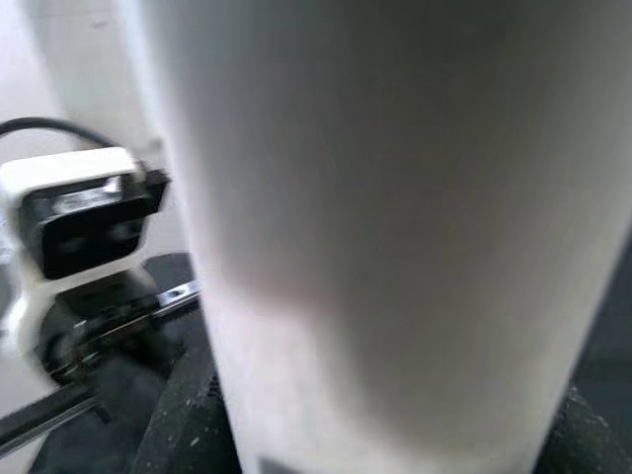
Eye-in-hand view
<question>Estimate the distance from the camera to pixel [410, 455].
a. 1.6 cm
b. 3.9 cm
c. 2.5 cm
d. 6.1 cm</question>
<answer>d.</answer>
<question>does the camera sit more than 10 cm from pixel [102, 272]
a. Yes
b. No</question>
<answer>a.</answer>
<question>What distance is there between pixel [496, 403] and pixel [550, 20]?
a. 0.5 cm
b. 5.0 cm
c. 1.0 cm
d. 2.3 cm</question>
<answer>b.</answer>
<question>Does the gap between the lens and pixel [283, 417] exceed 4 cm?
a. Yes
b. No</question>
<answer>a.</answer>
